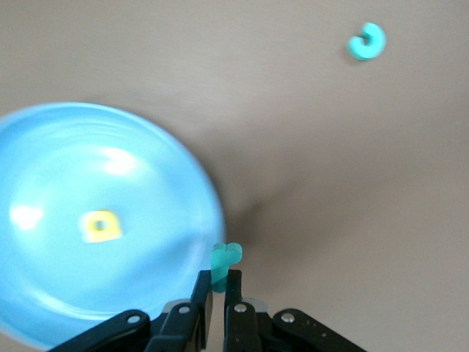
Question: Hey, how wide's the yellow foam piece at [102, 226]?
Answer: 2.9 cm.

